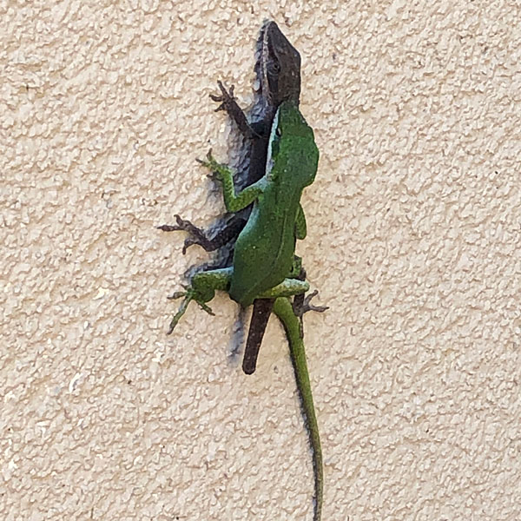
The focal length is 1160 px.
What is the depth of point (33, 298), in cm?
33.0
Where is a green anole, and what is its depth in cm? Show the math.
Location: (269, 247)
Edges: (280, 108), (314, 517)
Apparent span = sqrt((314 - 280)^2 + (517 - 108)^2) = 410 px
True span: about 12.5 cm
Distance = focal length * true span / apparent span = 1160 * 12.5 / 410 = 35.4 cm
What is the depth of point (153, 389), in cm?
35.6
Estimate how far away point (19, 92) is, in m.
0.318
